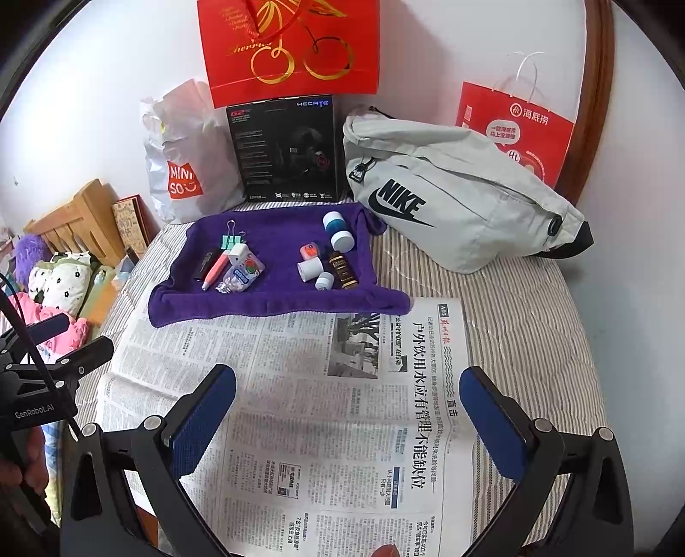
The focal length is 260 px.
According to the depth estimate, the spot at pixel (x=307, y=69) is 0.314 m from the camera.
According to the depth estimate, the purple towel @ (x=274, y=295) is 0.339 m from the camera.
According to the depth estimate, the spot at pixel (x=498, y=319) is 0.346 m from the camera.
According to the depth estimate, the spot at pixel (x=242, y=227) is 0.476 m from the camera.
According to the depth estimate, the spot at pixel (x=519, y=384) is 0.281 m from the camera.
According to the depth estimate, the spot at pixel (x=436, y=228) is 0.372 m from the camera.
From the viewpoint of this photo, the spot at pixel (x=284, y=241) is 0.454 m away.
